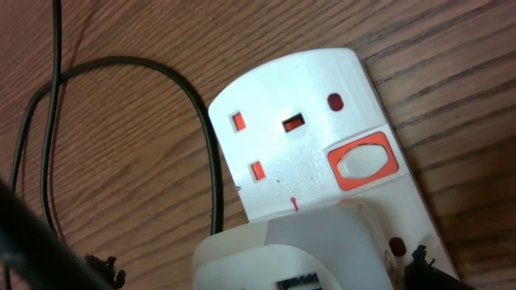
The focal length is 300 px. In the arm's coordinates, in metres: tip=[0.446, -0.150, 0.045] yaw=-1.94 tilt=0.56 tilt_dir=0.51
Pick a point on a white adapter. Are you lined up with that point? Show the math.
White adapter: at (282, 278)
Going straight down, the gripper lands at: (259, 274)
Offset right in the picture ≈ 0.009 m
Offset up in the picture ≈ 0.004 m
Picture right, in the arm's axes = (cos(yaw), sin(yaw)) = (cos(-1.94), sin(-1.94)) = (-0.361, -0.933)
Picture up, in the arm's axes = (-sin(yaw), cos(yaw)) = (0.933, -0.361)
Move = offset right · picture right + offset up · picture up = 0.009 · (-0.361, -0.933) + 0.004 · (0.933, -0.361) = (0.000, -0.010) m
Goal = tip + move = (0.446, -0.150) + (0.000, -0.010) = (0.446, -0.160) m
Distance to move = √(0.000² + (-0.010)²) = 0.010 m
Lined up (within 0.02 m)? 0.010 < 0.02, so yes
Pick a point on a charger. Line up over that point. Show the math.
Charger: at (235, 268)
Going straight down, the gripper lands at: (259, 274)
Offset right in the picture ≈ -0.006 m
Offset up in the picture ≈ 0.003 m
Picture right, in the arm's axes = (cos(yaw), sin(yaw)) = (cos(-1.94), sin(-1.94)) = (-0.361, -0.933)
Picture up, in the arm's axes = (-sin(yaw), cos(yaw)) = (0.933, -0.361)
Move = offset right · picture right + offset up · picture up = -0.006 · (-0.361, -0.933) + 0.003 · (0.933, -0.361) = (0.005, 0.005) m
Goal = tip + move = (0.446, -0.150) + (0.005, 0.005) = (0.451, -0.145) m
Distance to move = √(0.005² + 0.005²) = 0.007 m
Lined up to begin with (within 0.02 m)? 0.007 < 0.02, so yes
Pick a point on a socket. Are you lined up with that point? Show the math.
Socket: at (300, 130)
Going straight down, the gripper lands at: (259, 274)
Offset right in the picture ≈ 0.003 m
Offset up in the picture ≈ 0.046 m
Picture right, in the arm's axes = (cos(yaw), sin(yaw)) = (cos(-1.94), sin(-1.94)) = (-0.361, -0.933)
Picture up, in the arm's axes = (-sin(yaw), cos(yaw)) = (0.933, -0.361)
Move = offset right · picture right + offset up · picture up = 0.003 · (-0.361, -0.933) + 0.046 · (0.933, -0.361) = (0.042, -0.019) m
Goal = tip + move = (0.446, -0.150) + (0.042, -0.019) = (0.488, -0.169) m
Distance to move = √(0.042² + (-0.019)²) = 0.046 m
Lined up (within 0.02 m)? 0.046 ≥ 0.02, so no
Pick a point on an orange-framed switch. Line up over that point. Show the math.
Orange-framed switch: at (364, 161)
Going straight down, the gripper lands at: (259, 274)
Offset right in the picture ≈ 0.026 m
Offset up in the picture ≈ 0.036 m
Picture right, in the arm's axes = (cos(yaw), sin(yaw)) = (cos(-1.94), sin(-1.94)) = (-0.361, -0.933)
Picture up, in the arm's axes = (-sin(yaw), cos(yaw)) = (0.933, -0.361)
Move = offset right · picture right + offset up · picture up = 0.026 · (-0.361, -0.933) + 0.036 · (0.933, -0.361) = (0.024, -0.037) m
Goal = tip + move = (0.446, -0.150) + (0.024, -0.037) = (0.470, -0.187) m
Distance to move = √(0.024² + (-0.037)²) = 0.044 m
Lined up to begin with (within 0.02 m)? 0.044 ≥ 0.02, so no
